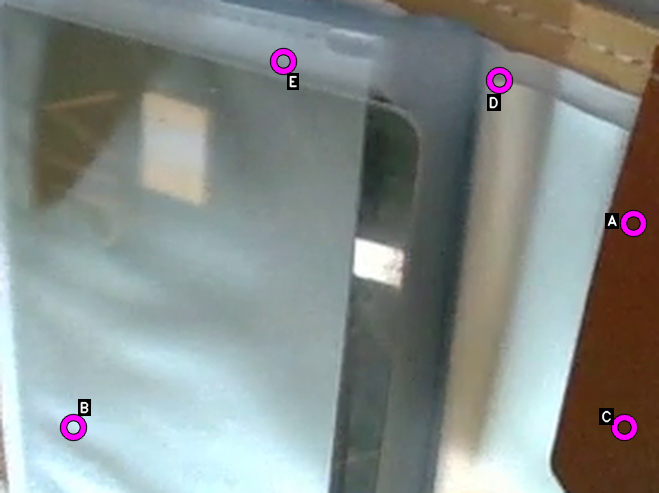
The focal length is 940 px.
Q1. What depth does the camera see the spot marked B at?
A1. approx. 12.8 centimetres

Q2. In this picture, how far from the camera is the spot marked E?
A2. approx. 8.7 centimetres

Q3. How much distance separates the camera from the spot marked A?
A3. approx. 7.5 centimetres

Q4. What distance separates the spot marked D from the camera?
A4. approx. 8.7 centimetres

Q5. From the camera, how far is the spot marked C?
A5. approx. 8.0 centimetres

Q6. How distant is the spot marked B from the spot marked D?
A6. approx. 7.6 centimetres

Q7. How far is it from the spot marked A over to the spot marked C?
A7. approx. 1.8 centimetres

